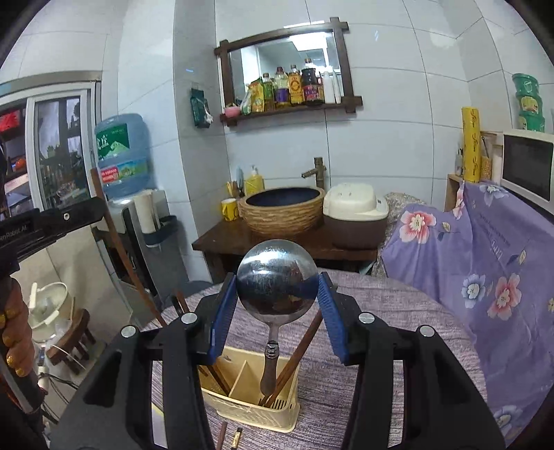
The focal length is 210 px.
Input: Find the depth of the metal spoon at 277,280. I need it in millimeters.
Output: 113 millimeters
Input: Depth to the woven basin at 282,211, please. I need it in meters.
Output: 0.777 meters
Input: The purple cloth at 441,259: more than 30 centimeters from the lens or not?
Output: Yep
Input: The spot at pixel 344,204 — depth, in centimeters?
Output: 64.8 centimeters
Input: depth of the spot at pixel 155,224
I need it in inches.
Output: 31.4 inches
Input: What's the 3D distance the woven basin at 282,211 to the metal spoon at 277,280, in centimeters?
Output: 66.8 centimeters
